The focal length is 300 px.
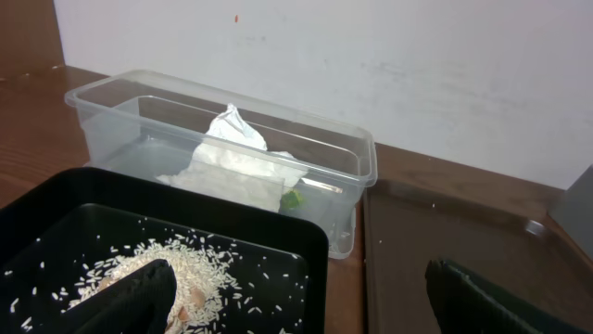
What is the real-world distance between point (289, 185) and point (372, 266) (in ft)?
0.42

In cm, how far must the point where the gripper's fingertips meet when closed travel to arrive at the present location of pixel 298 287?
20.8

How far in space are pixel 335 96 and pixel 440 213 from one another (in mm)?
284

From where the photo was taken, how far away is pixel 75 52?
2.038 ft

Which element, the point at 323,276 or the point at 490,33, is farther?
the point at 490,33

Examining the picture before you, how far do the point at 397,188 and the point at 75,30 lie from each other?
689 mm

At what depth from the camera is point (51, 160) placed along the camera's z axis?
0.37 meters

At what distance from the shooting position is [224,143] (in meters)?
0.29

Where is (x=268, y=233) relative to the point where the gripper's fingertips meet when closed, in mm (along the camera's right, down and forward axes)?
(-31, 34, 218)

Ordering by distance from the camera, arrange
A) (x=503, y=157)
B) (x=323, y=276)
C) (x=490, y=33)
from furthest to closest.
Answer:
(x=503, y=157), (x=490, y=33), (x=323, y=276)

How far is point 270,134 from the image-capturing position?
43.0 cm

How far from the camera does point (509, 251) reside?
0.40m

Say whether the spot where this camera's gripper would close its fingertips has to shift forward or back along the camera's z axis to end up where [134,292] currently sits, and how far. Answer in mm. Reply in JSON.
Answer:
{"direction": "back", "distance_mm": 19}

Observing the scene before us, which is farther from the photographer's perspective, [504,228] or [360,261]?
[504,228]

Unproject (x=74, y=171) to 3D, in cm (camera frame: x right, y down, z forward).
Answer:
(-22.5, 0.3, 29.9)

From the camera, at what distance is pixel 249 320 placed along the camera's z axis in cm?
25.0

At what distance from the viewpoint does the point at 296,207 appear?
326mm

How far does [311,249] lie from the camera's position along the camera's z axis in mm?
308

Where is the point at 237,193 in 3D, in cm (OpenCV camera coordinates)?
(-6.8, 2.8, 33.5)

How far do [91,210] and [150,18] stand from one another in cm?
41.9

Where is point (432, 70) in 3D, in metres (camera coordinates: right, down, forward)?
(0.237, -0.172, 0.532)

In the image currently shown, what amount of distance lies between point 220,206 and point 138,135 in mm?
112

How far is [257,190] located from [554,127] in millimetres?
570

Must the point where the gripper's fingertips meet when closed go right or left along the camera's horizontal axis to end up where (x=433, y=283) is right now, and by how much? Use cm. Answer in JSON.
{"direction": "right", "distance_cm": 4.2}

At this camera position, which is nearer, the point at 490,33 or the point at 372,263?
the point at 372,263

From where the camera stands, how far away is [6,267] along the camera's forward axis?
0.24 metres

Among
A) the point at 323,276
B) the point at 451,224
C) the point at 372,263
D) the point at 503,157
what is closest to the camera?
the point at 323,276
